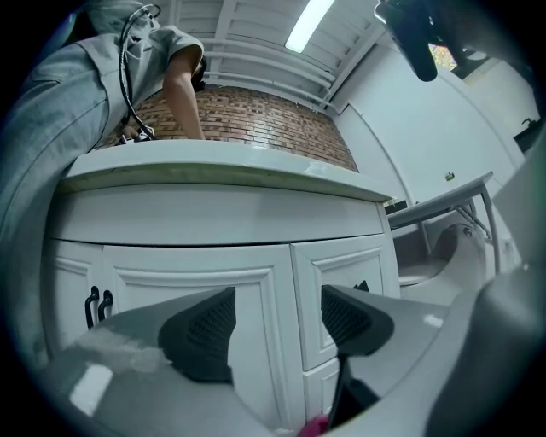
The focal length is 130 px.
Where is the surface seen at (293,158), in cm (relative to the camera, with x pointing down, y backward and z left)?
(-10.0, -19.9, -3.0)

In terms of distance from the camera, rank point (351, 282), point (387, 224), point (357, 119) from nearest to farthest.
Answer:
point (351, 282) < point (387, 224) < point (357, 119)

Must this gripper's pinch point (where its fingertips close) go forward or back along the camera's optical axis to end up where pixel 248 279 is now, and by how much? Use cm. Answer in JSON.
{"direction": "forward", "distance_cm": 4.9}

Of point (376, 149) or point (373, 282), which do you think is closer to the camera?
point (373, 282)

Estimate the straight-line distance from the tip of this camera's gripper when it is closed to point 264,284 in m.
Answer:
0.067

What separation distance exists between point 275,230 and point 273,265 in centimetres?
5.1

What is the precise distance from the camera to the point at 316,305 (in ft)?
0.569

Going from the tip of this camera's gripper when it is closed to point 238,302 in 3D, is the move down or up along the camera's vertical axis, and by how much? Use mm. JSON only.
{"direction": "down", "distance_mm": 55}

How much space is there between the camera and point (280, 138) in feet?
3.175

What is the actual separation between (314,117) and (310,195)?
1.668m

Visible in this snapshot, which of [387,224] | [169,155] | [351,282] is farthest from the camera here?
[387,224]

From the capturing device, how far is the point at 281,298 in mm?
162

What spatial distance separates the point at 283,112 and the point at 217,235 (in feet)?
4.952

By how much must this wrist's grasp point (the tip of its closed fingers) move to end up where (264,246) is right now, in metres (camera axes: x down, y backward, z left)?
(-0.015, -0.068, 0.023)

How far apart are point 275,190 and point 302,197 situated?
5.2 centimetres

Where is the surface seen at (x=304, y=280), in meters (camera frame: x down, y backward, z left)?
(0.092, -0.180, -0.044)

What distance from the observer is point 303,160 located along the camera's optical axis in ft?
0.676

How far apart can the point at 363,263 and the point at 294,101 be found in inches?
75.61

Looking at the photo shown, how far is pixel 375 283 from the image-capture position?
234mm

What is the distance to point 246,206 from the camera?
0.617 feet

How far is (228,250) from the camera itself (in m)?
0.160

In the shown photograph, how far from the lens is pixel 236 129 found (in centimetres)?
84.8

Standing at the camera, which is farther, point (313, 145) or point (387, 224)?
point (313, 145)

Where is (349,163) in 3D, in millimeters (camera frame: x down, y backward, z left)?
(-602, -1210, -803)

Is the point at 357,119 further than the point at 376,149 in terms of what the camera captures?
Yes

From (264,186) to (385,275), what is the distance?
1.166 ft

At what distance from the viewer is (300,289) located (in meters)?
0.174
